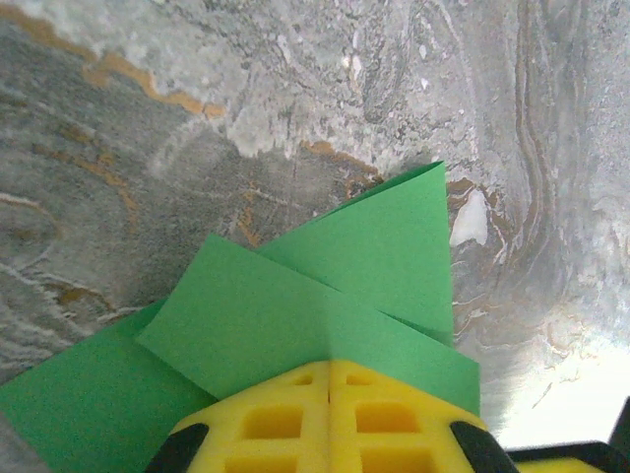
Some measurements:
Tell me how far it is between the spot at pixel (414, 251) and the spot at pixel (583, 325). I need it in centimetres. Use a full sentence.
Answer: Measured in 3D, the distance from the spot at pixel (414, 251) to the spot at pixel (583, 325) is 18.8 centimetres.
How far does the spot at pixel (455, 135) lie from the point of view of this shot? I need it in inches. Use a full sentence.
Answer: Looking through the camera, the spot at pixel (455, 135) is about 4.1 inches away.
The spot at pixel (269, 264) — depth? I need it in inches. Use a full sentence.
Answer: The spot at pixel (269, 264) lies at roughly 2.9 inches from the camera.
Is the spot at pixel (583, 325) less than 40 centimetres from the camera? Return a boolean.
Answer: True
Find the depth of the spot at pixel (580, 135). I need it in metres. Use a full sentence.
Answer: The estimated depth of the spot at pixel (580, 135) from the camera is 0.156 metres.
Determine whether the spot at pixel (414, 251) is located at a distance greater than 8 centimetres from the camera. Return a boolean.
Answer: True
